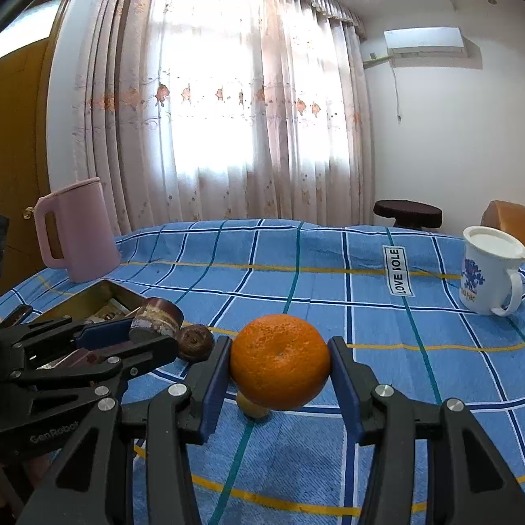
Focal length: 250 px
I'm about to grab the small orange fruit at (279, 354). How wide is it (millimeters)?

Maybe 43 mm.

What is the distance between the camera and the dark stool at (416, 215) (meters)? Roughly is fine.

About 1.65 m.

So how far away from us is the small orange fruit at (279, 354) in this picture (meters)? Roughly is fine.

Approximately 0.10 m.

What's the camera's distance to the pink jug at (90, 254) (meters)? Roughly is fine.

It's about 0.42 m away.

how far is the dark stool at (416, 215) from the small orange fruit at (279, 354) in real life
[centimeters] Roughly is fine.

Straight line: 195 cm.

